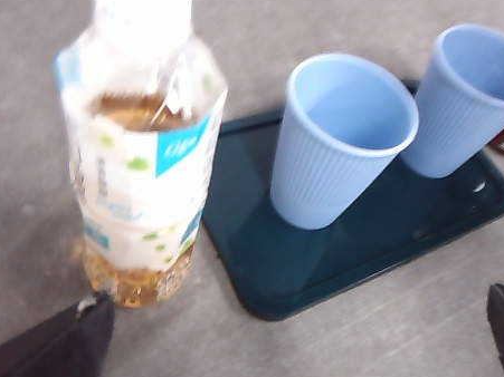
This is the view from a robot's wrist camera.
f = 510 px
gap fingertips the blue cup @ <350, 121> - 25.4 centimeters.
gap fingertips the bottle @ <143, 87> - 10.3 centimeters.
